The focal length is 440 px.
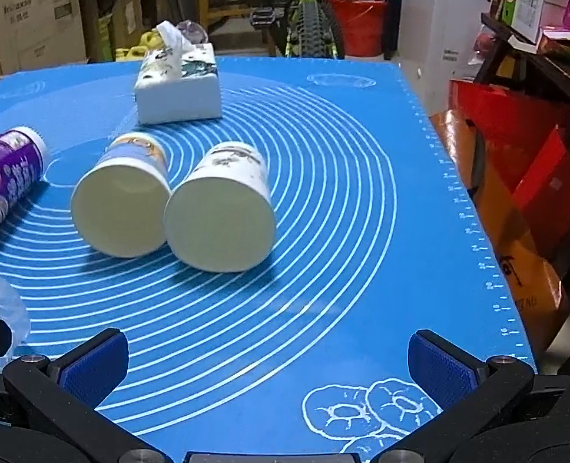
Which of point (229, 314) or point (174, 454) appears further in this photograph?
point (229, 314)

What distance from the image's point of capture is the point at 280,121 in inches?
17.88

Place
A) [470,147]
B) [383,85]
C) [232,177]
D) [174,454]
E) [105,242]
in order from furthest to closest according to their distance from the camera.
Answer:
[470,147] → [383,85] → [105,242] → [232,177] → [174,454]

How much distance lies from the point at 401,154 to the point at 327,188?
96mm

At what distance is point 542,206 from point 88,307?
804 mm

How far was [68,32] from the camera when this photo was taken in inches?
45.52

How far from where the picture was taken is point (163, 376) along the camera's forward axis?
0.217 metres

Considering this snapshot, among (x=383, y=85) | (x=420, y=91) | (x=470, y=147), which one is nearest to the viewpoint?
(x=383, y=85)

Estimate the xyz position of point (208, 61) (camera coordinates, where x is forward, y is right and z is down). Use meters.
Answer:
(0.465, -0.086, -0.191)

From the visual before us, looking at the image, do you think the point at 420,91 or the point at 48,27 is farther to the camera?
the point at 420,91

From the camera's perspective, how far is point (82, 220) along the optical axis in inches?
10.47

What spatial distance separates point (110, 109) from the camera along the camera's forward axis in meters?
0.493

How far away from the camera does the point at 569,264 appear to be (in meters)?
0.627

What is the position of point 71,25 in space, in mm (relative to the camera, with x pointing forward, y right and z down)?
(1158, -668, -649)

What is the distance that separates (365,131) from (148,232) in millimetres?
258

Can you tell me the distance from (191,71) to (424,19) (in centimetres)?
132.4

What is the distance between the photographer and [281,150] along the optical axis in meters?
0.405

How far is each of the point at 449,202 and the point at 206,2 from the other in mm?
1954

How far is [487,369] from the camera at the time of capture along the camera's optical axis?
0.295ft

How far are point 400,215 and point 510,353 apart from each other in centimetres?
14.0

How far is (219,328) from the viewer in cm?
24.4

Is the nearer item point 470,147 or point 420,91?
point 470,147

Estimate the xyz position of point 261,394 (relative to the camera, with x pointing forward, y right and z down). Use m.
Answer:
(0.210, -0.012, 0.082)
